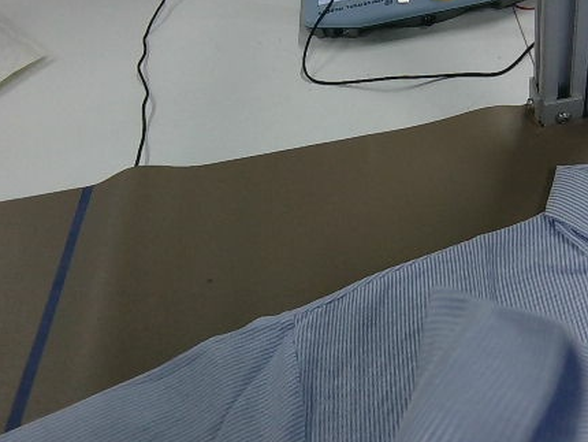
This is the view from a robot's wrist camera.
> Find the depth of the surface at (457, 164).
44.6 centimeters
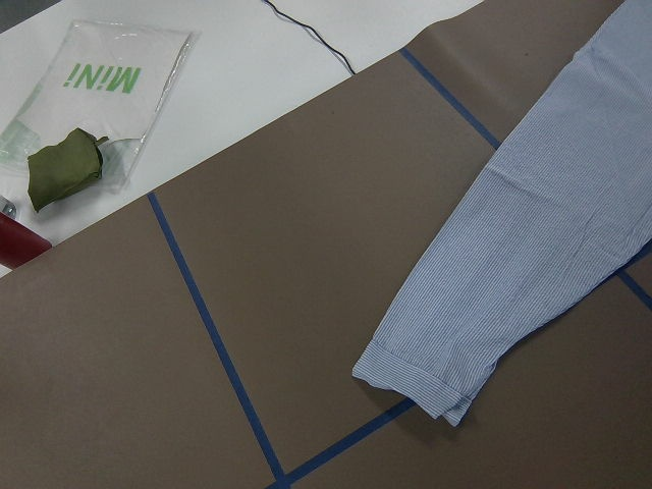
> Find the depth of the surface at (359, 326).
51.0 centimeters
